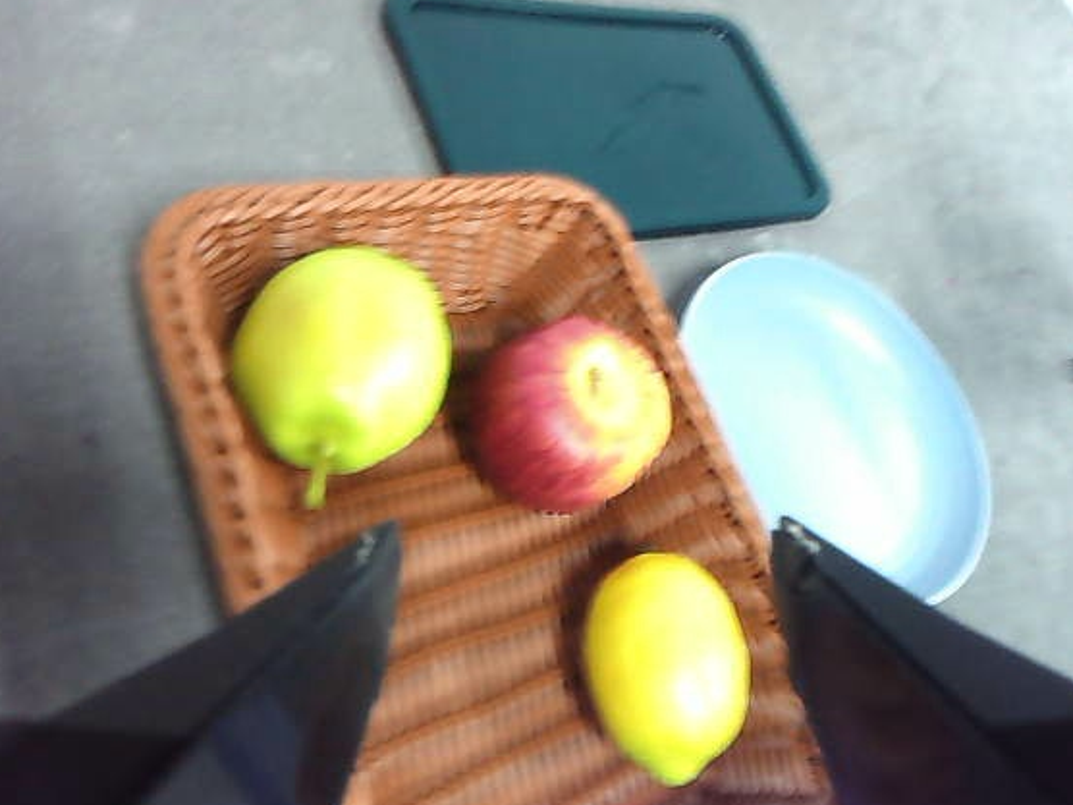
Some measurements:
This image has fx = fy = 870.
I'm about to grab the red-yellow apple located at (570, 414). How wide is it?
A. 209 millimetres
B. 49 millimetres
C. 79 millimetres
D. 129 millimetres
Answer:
C
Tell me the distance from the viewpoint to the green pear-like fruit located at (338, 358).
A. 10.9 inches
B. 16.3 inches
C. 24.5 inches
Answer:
A
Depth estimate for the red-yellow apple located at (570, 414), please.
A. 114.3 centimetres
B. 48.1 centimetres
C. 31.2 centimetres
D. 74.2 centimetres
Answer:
C
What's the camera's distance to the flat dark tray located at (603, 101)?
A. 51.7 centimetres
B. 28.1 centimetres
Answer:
A
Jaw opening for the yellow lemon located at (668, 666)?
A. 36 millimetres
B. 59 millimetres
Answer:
B
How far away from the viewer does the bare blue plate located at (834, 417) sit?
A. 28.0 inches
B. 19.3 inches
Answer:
B
